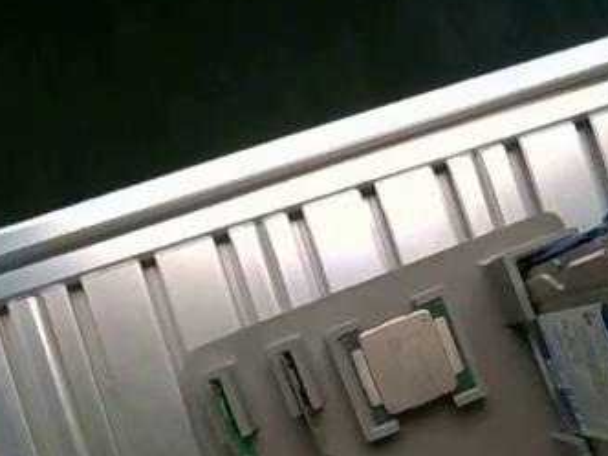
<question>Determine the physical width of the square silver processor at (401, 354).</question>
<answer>4 cm</answer>
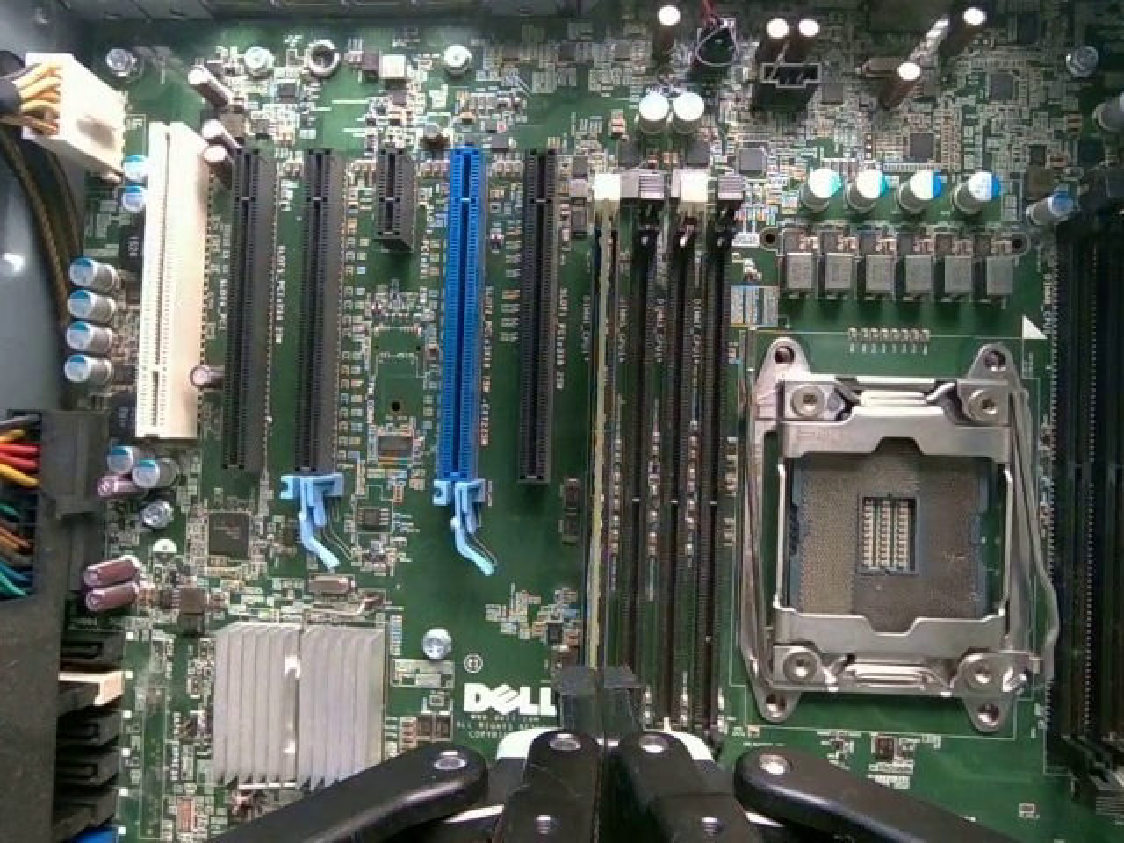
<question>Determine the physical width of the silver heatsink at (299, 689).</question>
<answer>5 cm</answer>
